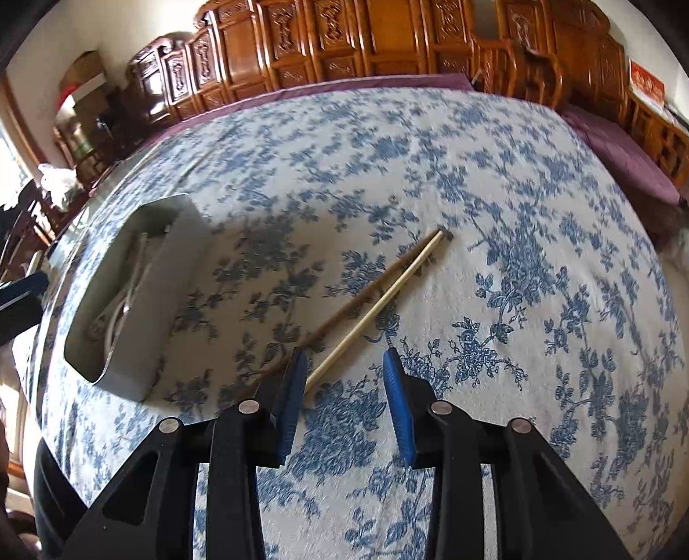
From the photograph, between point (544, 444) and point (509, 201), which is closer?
point (544, 444)

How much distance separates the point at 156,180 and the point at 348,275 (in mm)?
477

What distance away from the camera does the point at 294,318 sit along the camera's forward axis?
0.19m

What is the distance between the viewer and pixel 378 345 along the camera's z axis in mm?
171

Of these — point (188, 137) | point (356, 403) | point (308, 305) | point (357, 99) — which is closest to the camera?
point (356, 403)

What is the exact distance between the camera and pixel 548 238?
0.632 ft

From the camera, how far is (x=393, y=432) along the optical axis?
13.8 cm

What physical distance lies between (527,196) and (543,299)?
0.12 m

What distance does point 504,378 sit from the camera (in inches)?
5.57

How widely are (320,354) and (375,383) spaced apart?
0.04m

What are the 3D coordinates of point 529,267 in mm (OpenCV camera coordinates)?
(149, -12, 181)

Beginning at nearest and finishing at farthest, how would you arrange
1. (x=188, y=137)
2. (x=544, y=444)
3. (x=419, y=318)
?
(x=544, y=444), (x=419, y=318), (x=188, y=137)

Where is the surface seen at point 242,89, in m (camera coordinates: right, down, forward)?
(-0.500, -0.949, 1.024)

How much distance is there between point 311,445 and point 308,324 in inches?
3.28

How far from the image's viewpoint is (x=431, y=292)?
18.6cm

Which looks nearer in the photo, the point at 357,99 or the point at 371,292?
the point at 371,292

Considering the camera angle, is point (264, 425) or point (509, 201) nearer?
point (264, 425)

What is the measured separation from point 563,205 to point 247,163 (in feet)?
1.33

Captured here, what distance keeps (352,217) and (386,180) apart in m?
0.06

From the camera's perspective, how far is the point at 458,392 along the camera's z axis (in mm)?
144

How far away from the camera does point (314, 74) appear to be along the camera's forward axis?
937 millimetres

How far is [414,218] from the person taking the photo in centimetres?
22.8

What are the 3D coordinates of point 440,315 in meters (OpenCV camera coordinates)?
(0.065, 0.024, 0.175)
